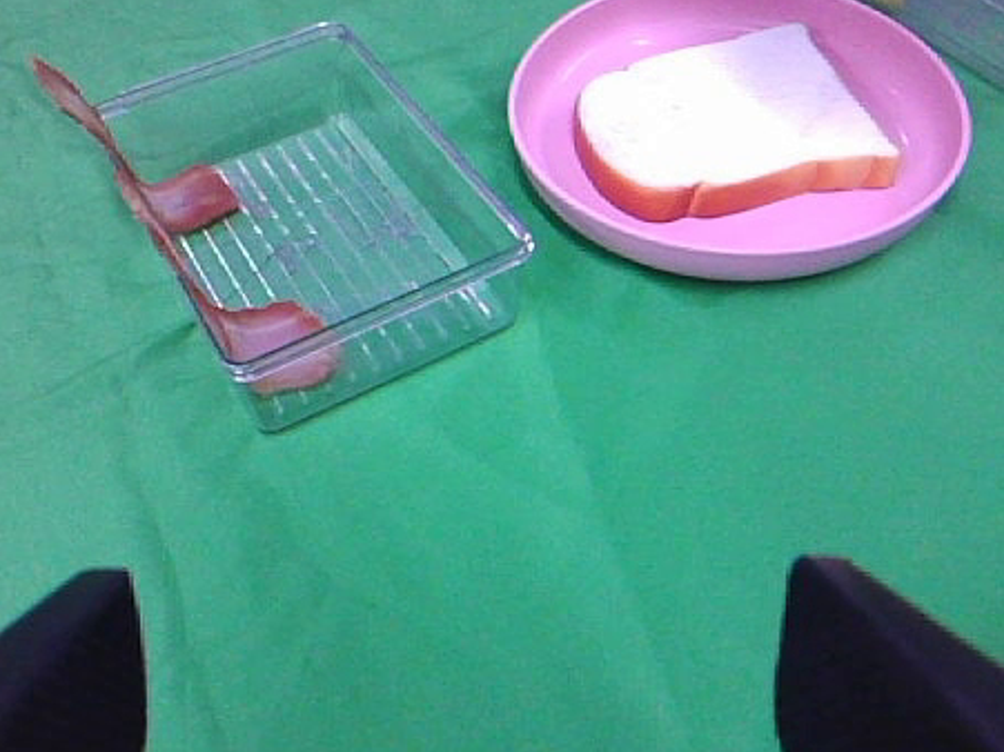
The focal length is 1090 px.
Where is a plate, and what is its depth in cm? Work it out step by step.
Pixel: (902, 83)
Edges: (510, 126), (969, 126)
Apparent span = 969 - 510 = 459 px
Physical span: about 20.8 cm
Distance from the camera = focal length * physical span / apparent span = 1090 * 20.8 / 459 = 49.4 cm
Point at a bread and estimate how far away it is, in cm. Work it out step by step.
Pixel: (740, 123)
Edges: (577, 150), (857, 101)
Apparent span = sqrt((857 - 577)^2 + (150 - 101)^2) = 284 px
Physical span: about 13.3 cm
Distance from the camera = focal length * physical span / apparent span = 1090 * 13.3 / 284 = 51.0 cm
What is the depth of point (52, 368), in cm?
47.6
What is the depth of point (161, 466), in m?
0.439
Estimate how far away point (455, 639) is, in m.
0.384
